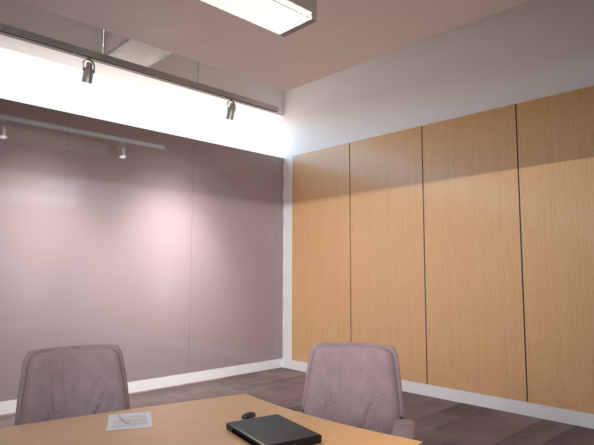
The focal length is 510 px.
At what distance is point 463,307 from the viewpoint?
541 cm

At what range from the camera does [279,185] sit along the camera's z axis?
7546mm

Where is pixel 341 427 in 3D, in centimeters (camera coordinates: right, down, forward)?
(17, 79, 198)

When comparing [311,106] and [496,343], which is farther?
[311,106]

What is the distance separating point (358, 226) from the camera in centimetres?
651

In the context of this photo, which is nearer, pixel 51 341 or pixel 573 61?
pixel 573 61

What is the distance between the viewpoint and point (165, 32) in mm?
3762

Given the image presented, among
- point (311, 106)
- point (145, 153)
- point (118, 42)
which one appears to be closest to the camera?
point (118, 42)

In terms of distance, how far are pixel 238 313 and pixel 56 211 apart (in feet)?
8.70

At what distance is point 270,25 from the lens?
2.20m

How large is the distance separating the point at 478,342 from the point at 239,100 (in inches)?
139

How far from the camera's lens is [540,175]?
493 centimetres

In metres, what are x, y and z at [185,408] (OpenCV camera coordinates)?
(-0.49, 0.81, 2.25)

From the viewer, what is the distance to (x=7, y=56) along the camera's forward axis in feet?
17.7

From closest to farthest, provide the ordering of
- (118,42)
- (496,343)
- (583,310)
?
1. (583,310)
2. (496,343)
3. (118,42)

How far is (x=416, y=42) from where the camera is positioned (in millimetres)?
3910

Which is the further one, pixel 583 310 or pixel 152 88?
pixel 152 88

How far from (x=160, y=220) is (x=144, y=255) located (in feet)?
1.52

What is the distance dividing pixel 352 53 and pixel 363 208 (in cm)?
266

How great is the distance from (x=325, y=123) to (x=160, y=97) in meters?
2.21

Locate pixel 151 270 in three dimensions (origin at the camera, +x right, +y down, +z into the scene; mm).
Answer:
(-1709, 567, 6026)

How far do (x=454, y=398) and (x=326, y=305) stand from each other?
203cm

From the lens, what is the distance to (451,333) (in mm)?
5488
